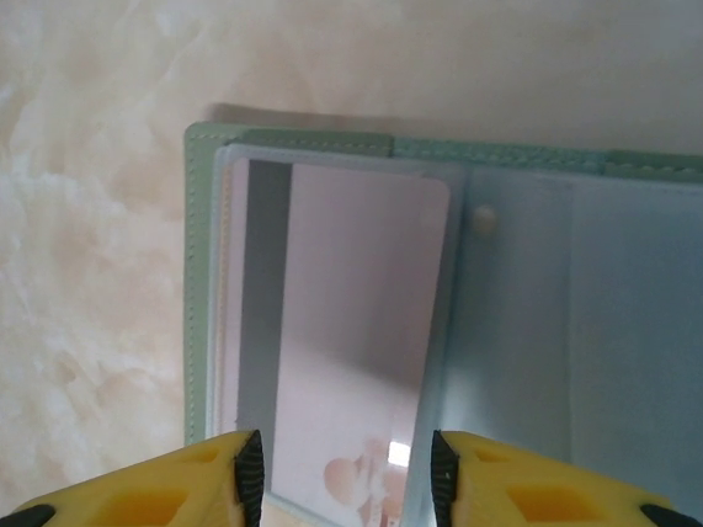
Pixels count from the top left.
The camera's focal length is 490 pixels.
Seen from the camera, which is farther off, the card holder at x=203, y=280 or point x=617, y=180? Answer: the card holder at x=203, y=280
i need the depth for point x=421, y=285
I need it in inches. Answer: 3.8 inches
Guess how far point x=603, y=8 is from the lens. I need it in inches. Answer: 3.5 inches
